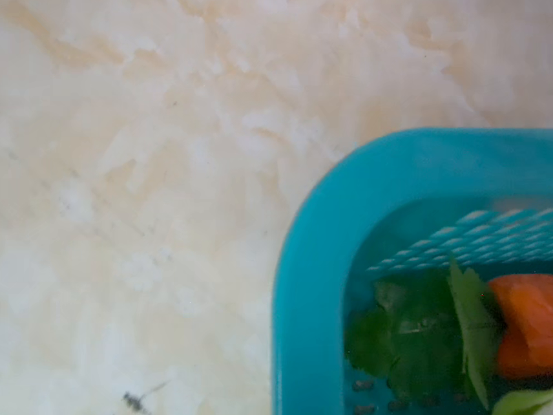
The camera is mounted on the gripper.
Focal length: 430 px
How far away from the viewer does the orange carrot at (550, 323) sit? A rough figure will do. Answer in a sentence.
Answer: The photo places the orange carrot at (550, 323) at a depth of 16 centimetres.
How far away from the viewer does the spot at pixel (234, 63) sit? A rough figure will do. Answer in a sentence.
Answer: The photo places the spot at pixel (234, 63) at a depth of 19 centimetres.
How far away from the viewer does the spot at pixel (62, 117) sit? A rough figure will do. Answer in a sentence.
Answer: The photo places the spot at pixel (62, 117) at a depth of 18 centimetres.
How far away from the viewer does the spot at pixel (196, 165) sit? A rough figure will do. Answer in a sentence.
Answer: The photo places the spot at pixel (196, 165) at a depth of 18 centimetres.
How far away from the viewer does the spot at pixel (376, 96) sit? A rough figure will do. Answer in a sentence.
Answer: The photo places the spot at pixel (376, 96) at a depth of 20 centimetres.
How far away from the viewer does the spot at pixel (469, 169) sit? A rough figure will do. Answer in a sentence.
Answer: The photo places the spot at pixel (469, 169) at a depth of 9 centimetres.
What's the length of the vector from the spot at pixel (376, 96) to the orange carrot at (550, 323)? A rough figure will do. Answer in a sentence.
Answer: A straight line from the spot at pixel (376, 96) to the orange carrot at (550, 323) would be 11 centimetres long.
